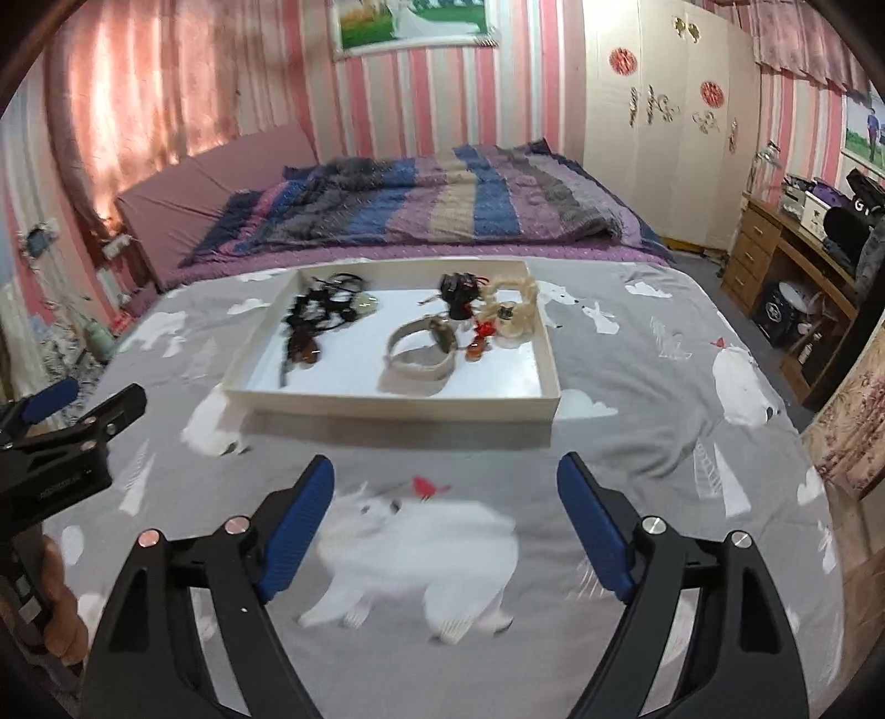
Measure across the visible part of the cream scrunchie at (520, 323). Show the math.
Physical size ≈ 6.0 cm
Edge pixels: (483, 302), (536, 308)
Size in the image = √((536 - 483)² + (308 - 302)²) = 53 px
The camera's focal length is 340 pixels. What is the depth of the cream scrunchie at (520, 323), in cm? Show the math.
Distance from the camera = focal length × physical size / size in the image = 340 × 6.0 / 53 = 38.5 cm
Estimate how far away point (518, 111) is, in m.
2.161
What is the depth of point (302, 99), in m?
2.109
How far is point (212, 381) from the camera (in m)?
0.345
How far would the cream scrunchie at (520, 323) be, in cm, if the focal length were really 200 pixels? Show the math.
Distance from the camera = focal length × physical size / size in the image = 200 × 6.0 / 53 = 22.6 cm
